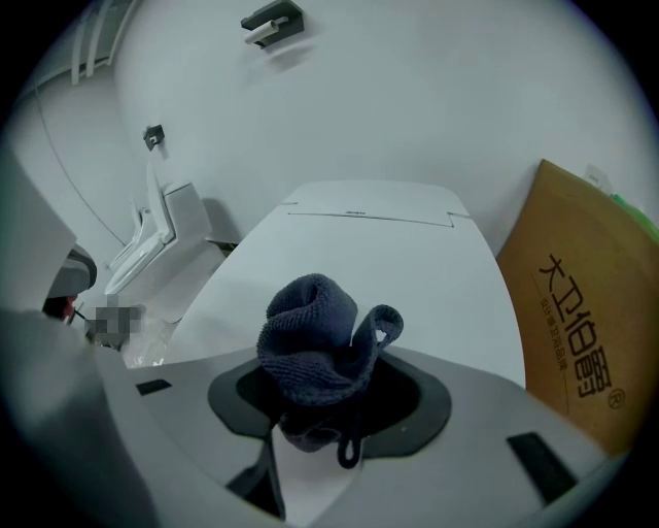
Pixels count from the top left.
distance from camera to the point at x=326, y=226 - 242 mm
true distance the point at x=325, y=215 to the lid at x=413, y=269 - 173 mm
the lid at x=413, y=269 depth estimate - 162 mm
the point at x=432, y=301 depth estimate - 133 mm
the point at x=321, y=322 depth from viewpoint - 65 mm
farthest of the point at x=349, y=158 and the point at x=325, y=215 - The point at x=349, y=158
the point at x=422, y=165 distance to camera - 385 mm
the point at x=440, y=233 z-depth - 199 mm
